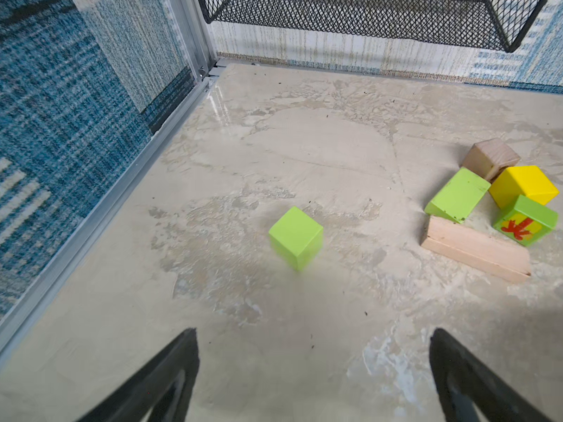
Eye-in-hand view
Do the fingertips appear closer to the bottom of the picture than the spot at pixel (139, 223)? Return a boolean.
True.
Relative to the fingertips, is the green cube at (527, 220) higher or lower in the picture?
In the picture, the green cube at (527, 220) appears higher than the fingertips.
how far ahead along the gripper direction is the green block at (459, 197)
5.0 in along the approach axis.
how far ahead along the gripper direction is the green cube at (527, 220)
3.9 in along the approach axis.
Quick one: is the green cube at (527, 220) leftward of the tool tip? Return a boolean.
false
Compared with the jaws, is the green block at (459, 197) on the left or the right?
From what I can see, right.
